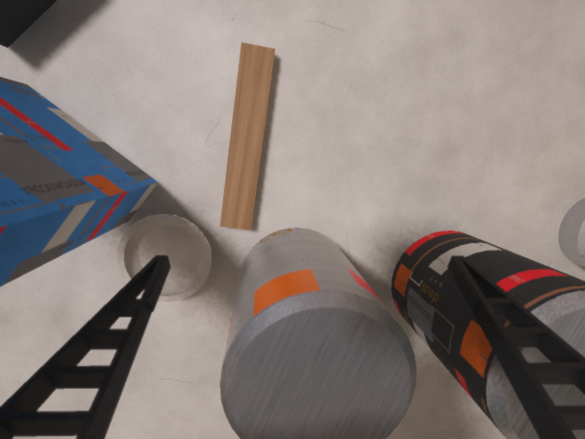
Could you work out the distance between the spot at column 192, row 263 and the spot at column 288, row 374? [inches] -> 4.7 inches
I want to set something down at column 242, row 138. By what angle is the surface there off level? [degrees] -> 0°
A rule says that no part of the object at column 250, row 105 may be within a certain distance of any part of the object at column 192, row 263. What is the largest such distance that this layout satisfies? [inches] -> 0.4 inches
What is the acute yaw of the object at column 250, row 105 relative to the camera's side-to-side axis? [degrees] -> 81°
